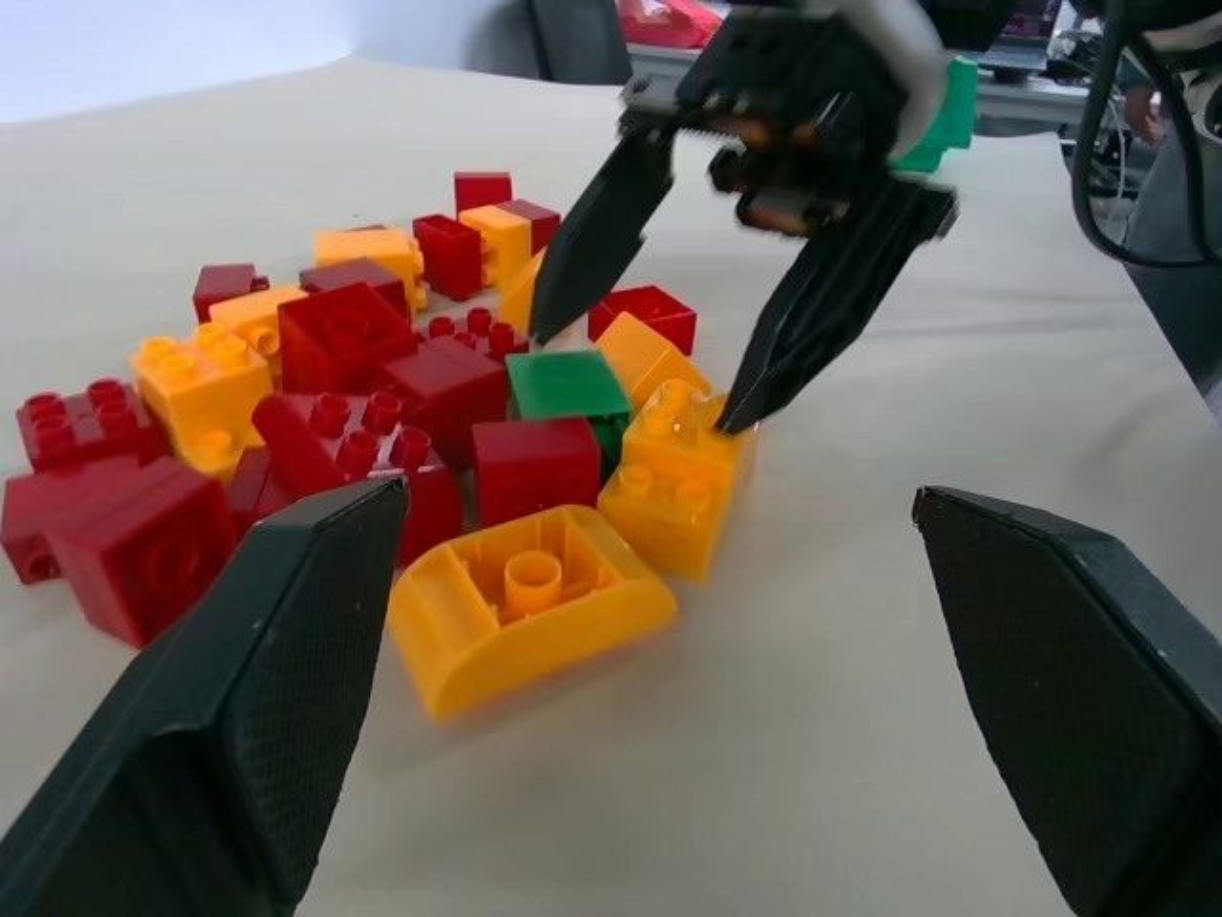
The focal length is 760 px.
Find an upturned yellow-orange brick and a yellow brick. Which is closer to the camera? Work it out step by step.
Upturned yellow-orange brick: at (527, 597), depth ~ 15.7 cm
Yellow brick: at (674, 486), depth ~ 19.2 cm
Depths: 15.7 < 19.2
Closer: upturned yellow-orange brick
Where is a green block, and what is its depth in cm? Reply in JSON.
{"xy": [568, 383], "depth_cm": 21.2}
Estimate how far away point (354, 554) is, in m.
0.08
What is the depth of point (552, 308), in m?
0.23
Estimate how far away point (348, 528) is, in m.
0.08
